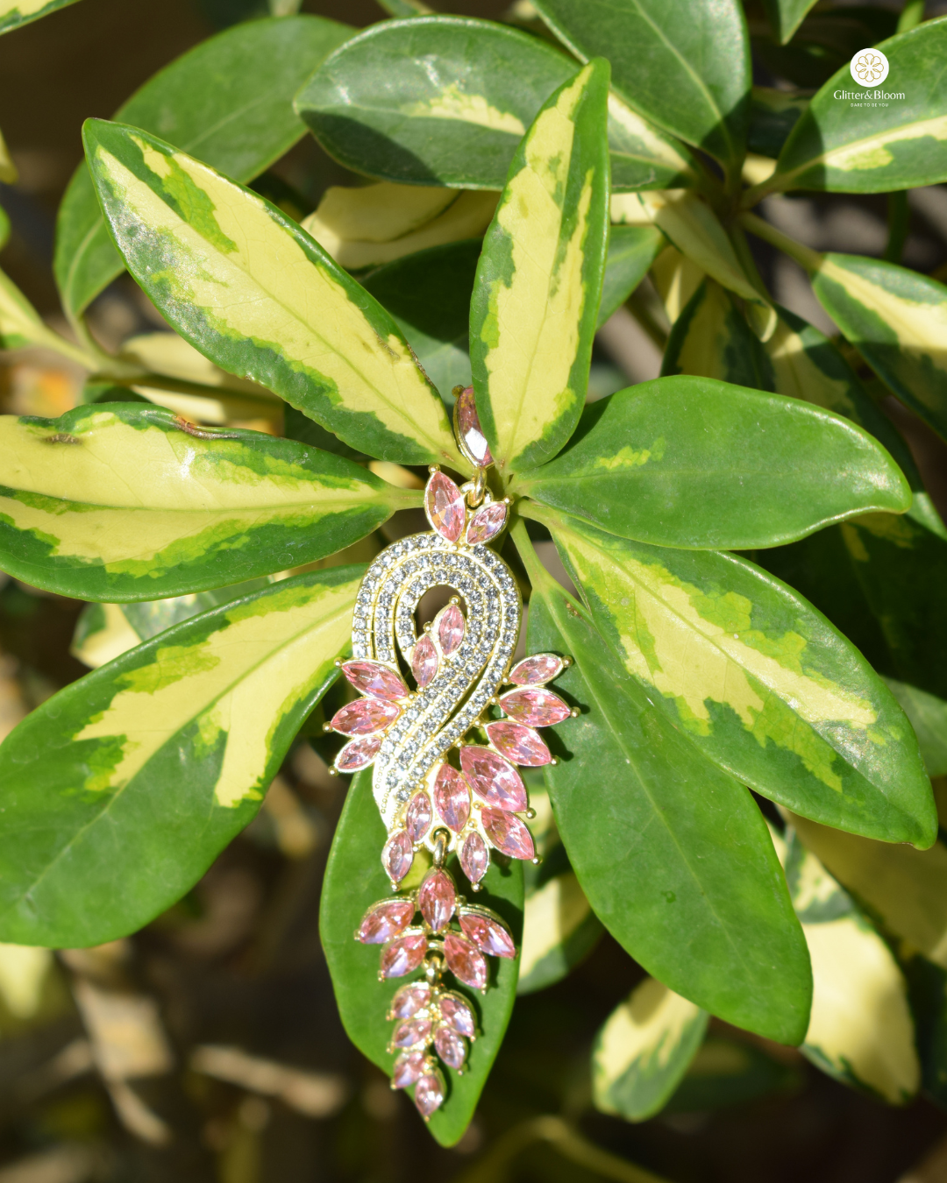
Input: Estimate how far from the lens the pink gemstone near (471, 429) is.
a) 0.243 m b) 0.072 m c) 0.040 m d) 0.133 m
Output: d) 0.133 m
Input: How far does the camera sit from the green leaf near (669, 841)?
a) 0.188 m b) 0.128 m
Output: b) 0.128 m
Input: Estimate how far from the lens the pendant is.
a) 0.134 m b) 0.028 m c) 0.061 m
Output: a) 0.134 m
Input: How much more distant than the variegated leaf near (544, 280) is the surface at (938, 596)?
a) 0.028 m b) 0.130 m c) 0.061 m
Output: a) 0.028 m
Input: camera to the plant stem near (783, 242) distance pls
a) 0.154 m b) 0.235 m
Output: a) 0.154 m
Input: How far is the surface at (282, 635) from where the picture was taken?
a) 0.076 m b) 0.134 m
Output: b) 0.134 m
